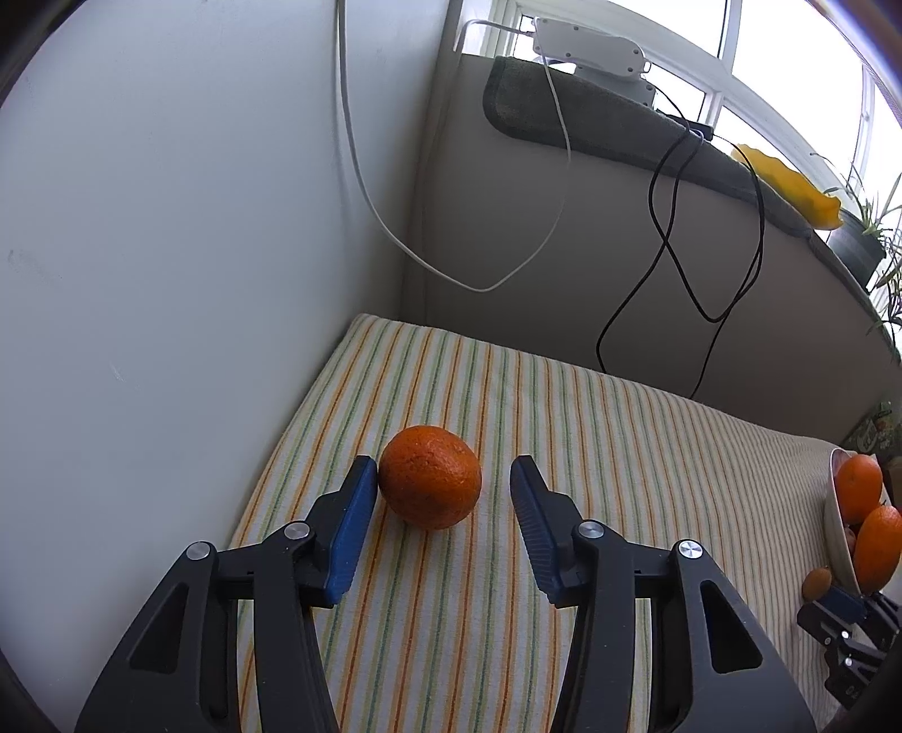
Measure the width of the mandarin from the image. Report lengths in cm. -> 3.8 cm.
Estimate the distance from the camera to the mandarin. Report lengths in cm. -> 10.8 cm.
